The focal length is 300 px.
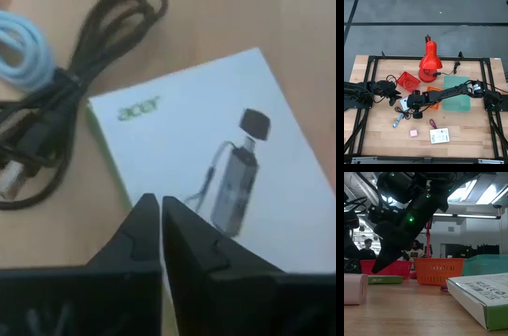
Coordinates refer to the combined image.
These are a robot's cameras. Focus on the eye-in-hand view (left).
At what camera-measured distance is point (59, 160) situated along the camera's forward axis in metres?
0.128

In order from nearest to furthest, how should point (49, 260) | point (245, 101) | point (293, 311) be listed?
point (293, 311)
point (49, 260)
point (245, 101)

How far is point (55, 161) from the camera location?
0.126 m

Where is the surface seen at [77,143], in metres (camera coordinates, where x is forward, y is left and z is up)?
(0.136, 0.041, 0.011)

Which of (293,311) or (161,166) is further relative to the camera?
(161,166)

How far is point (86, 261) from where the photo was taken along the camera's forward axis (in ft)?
0.412

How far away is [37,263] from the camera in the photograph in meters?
0.121

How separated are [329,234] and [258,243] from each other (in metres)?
0.035

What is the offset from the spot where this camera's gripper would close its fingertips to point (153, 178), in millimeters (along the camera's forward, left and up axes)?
(16, 4, 14)

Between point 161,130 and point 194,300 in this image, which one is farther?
point 161,130

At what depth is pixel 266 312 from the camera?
43mm

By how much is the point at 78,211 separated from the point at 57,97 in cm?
5.0

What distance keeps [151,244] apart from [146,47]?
11.6cm

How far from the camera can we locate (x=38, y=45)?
0.121 m

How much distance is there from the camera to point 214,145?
0.137 meters

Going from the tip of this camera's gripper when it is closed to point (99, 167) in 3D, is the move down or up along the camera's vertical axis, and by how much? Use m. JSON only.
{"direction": "up", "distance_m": 0.019}

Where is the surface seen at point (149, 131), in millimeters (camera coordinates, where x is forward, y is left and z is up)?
(128, 8, 15)

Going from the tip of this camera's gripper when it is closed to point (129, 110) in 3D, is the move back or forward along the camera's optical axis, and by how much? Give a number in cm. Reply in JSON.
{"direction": "forward", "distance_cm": 1.9}

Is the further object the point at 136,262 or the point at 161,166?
the point at 161,166

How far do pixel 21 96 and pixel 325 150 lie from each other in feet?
0.496

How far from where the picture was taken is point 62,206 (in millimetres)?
128

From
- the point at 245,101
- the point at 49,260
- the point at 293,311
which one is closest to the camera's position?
the point at 293,311

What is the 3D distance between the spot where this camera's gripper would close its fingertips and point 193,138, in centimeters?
4.1

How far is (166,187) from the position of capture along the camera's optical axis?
12.6 centimetres

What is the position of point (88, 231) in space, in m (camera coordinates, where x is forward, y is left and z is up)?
(0.128, 0.035, -0.028)

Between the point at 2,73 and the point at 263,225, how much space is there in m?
0.132

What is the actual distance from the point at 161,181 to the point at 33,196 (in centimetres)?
5.5
